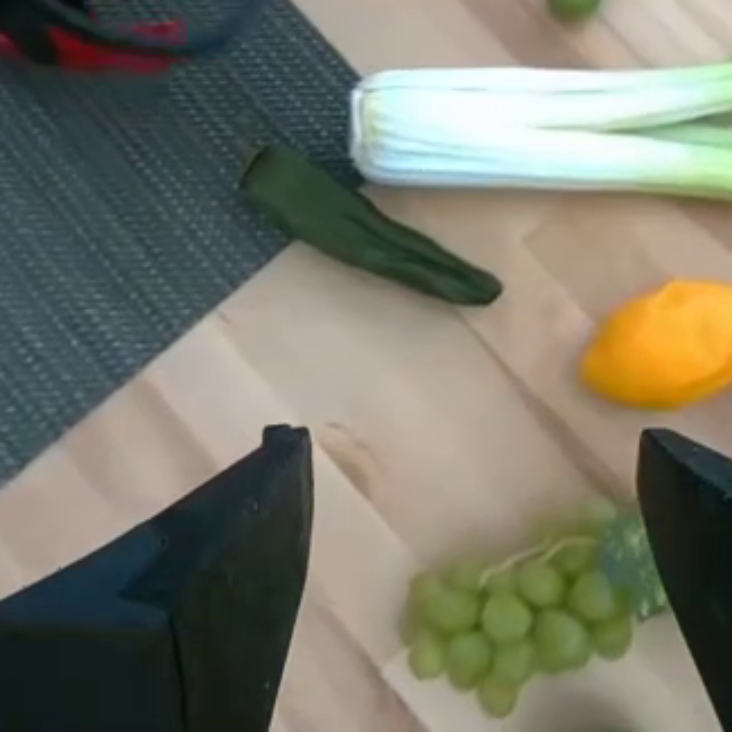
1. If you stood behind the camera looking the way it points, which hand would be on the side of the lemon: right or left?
Right.
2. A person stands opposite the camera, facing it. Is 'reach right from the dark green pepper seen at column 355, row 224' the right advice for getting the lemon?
No.
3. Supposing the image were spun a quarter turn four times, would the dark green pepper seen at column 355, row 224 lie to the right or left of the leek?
Left.
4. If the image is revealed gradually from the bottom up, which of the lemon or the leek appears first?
The lemon.
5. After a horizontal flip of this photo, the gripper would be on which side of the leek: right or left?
Right.
